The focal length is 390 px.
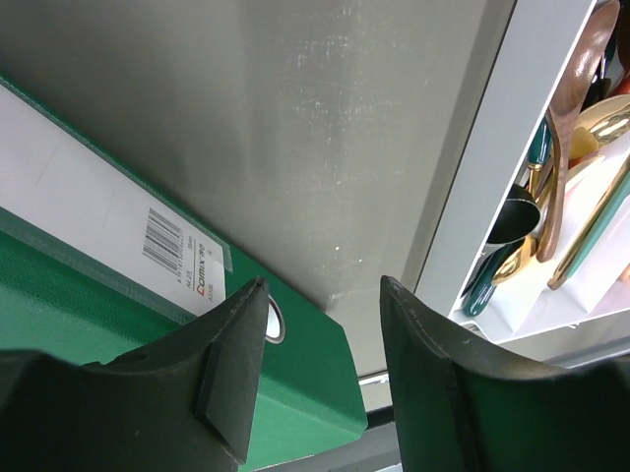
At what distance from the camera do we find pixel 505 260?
9.60 inches

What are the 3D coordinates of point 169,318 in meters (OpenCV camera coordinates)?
(-0.048, 0.026, 0.122)

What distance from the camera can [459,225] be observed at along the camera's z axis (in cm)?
22.2

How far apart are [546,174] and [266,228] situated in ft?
0.514

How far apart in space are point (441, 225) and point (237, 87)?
0.148 m

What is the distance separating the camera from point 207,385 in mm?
76

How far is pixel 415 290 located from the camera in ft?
0.911

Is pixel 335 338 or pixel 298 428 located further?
pixel 335 338

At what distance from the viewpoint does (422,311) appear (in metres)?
0.107

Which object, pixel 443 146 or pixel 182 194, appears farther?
pixel 443 146

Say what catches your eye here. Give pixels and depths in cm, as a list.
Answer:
- green binder (306, 392): 17.1 cm
- tray (491, 148): 19.1 cm

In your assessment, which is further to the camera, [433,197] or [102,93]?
[433,197]

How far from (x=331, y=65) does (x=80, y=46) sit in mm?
91

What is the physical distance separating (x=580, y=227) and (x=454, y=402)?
0.234 metres

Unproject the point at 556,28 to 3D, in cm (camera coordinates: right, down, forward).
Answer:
(9.4, -8.3, 15.1)

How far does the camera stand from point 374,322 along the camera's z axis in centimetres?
28.6

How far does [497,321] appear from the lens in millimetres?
303

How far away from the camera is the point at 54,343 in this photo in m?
0.105
